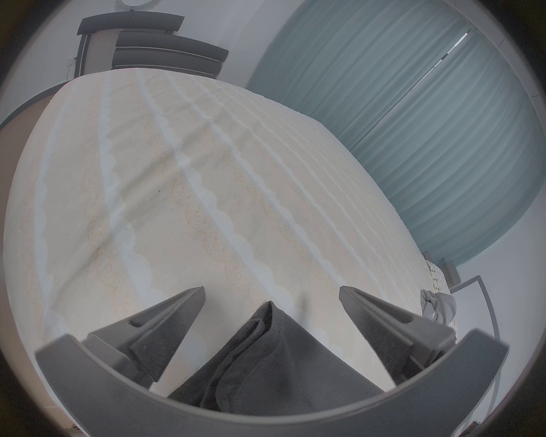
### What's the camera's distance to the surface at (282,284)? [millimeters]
129

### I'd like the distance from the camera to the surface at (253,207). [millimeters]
160

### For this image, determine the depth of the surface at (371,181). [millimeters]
847

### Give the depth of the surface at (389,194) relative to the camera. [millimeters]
1151

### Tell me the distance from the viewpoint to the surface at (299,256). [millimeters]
158

